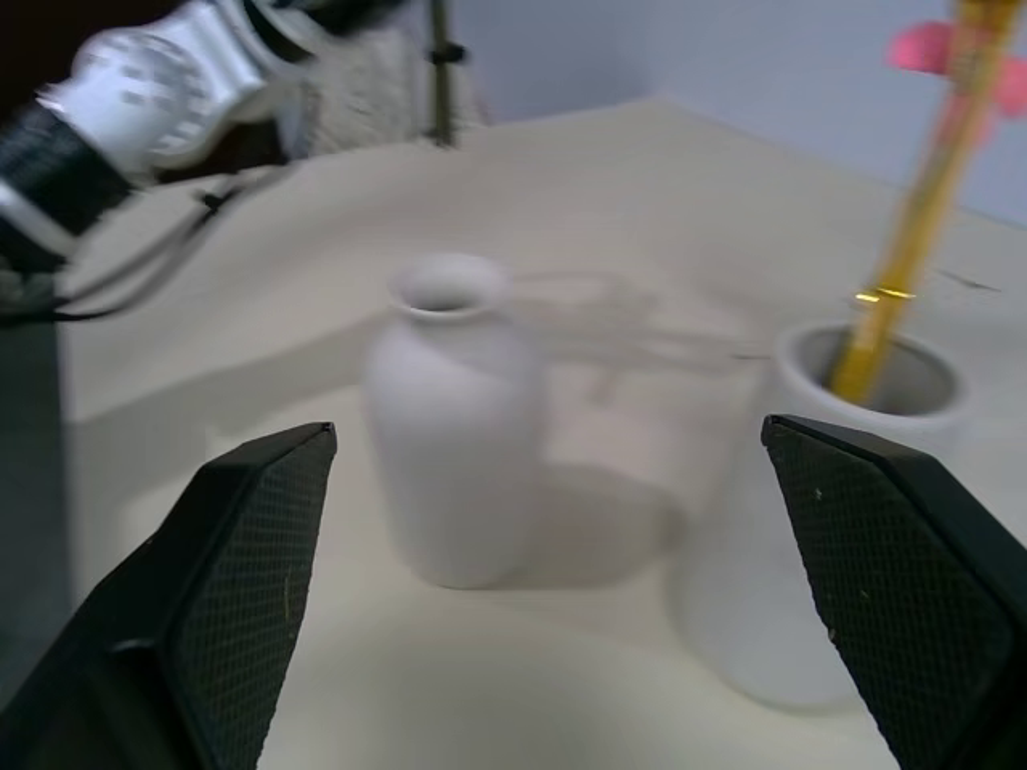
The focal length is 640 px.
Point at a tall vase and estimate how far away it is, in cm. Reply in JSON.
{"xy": [454, 384], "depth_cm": 22.8}
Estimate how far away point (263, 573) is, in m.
0.072
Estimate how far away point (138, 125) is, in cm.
28.4
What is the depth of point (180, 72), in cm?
28.5
